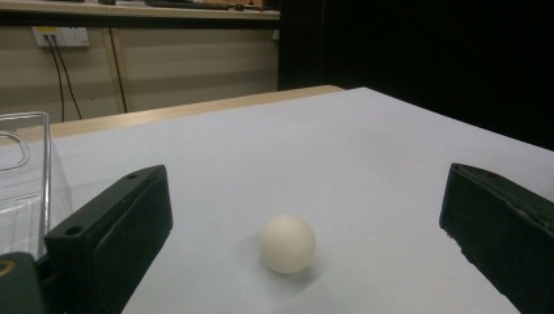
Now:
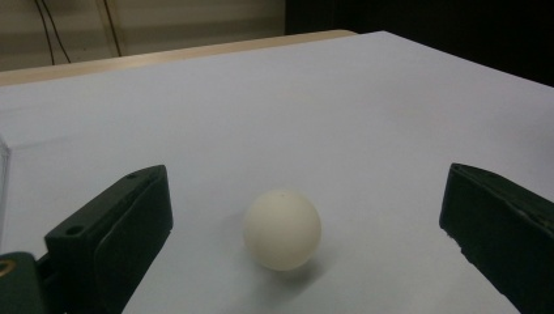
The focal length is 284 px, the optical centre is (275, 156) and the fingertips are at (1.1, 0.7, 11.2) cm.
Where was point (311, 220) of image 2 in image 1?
[308, 234]
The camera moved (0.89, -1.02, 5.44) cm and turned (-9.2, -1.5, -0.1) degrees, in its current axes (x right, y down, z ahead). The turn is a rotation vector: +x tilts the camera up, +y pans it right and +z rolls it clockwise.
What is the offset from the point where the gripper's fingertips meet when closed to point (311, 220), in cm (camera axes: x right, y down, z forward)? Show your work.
In image 1: (308, 234)
Lens distortion: small
Without the rotation = (308, 234) rotated by (9.2, 1.5, 0.1) degrees = (314, 187)
Parallax in y = 187 − 220 = -33 px
Pixels from centre = 187 − 156 = 31 px
Depth = (focal length × move down − pixels from centre × move ahead) ÷ parallax = (284 × (-1.02) − 31 × 5.44) ÷ (-33) = (-289.68 − 168.64) ÷ (-33) = -458.32 ÷ (-33) = 13.9 cm
Right of the camera = (x − centre x) × depth ÷ focal length = (311 − 275) × 13.9 ÷ 284 = 1.8 cm
Down from the camera = (y − centre y) × depth ÷ focal length = (220 − 156) × 13.9 ÷ 284 = 3.1 cm
From the fingertips = (right, down, depth) − fingertips = (1.8, 3.1, 13.9) − (1.1, 0.7, 11.2) = (0.7, 2.4, 2.7) cm
Would closing now pinch that exact spot? no
